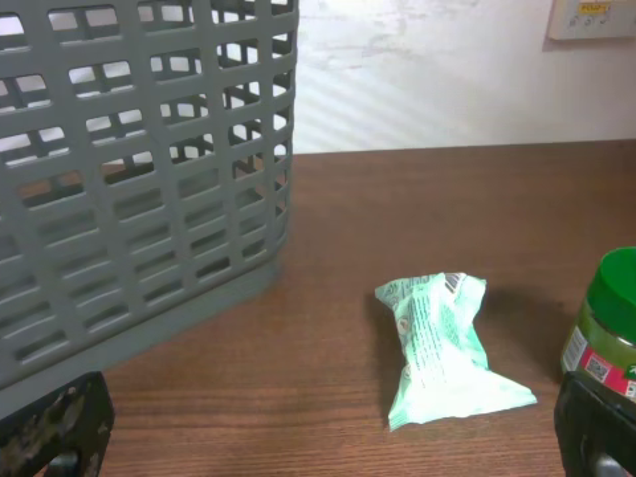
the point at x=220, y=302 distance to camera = 334 mm
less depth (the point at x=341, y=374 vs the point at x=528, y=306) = The point at x=341, y=374
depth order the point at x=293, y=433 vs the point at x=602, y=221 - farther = The point at x=602, y=221
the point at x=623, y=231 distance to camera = 417 mm
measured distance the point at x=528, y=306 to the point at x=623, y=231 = 175 mm
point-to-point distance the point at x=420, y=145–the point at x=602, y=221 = 259 mm
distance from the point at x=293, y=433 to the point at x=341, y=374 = 51 mm
